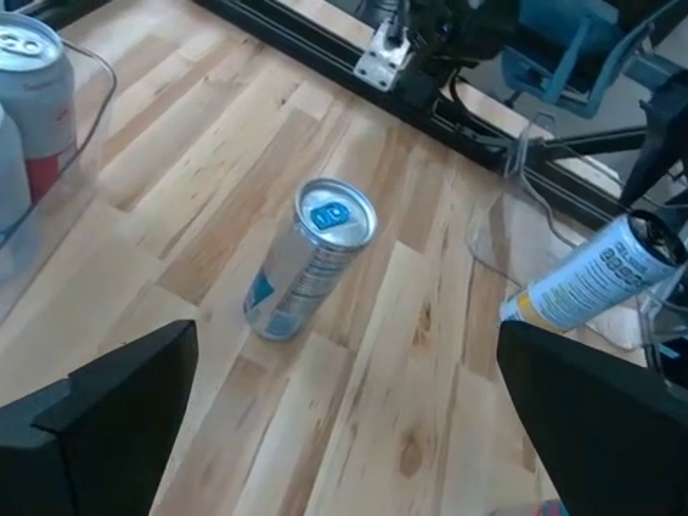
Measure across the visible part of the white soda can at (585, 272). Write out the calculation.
Physical span ≈ 5.3 cm
Endpoints: (572, 254), (611, 307)
Apparent span = sqrt((611 - 572)^2 + (307 - 254)^2) = 66 px
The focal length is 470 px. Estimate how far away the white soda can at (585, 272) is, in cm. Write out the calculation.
Distance from the camera = focal length * physical span / apparent span = 470 * 5.3 / 66 = 37.7 cm
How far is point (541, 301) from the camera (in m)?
0.427
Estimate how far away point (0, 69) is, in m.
0.256
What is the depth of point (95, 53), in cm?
46.8
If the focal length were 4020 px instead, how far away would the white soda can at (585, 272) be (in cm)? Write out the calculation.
Distance from the camera = focal length * physical span / apparent span = 4020 * 5.3 / 66 = 322.8 cm
